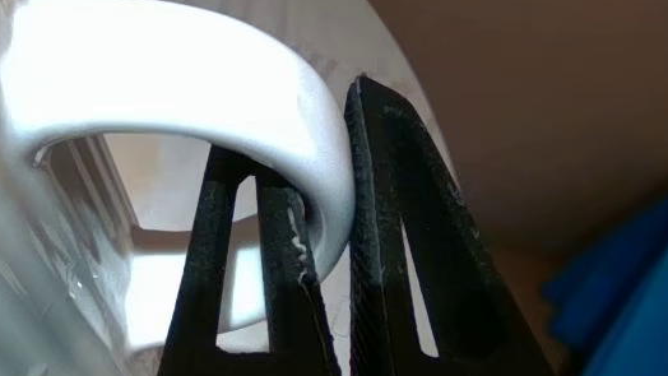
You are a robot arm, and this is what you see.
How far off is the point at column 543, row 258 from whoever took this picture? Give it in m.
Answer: 0.83 m
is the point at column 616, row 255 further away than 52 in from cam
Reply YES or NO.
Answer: NO
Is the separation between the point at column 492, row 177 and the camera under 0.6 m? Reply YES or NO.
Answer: NO
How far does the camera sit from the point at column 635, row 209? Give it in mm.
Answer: 739 mm
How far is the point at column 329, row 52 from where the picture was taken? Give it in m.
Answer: 0.43 m
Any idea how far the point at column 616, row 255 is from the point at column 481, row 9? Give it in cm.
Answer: 23 cm
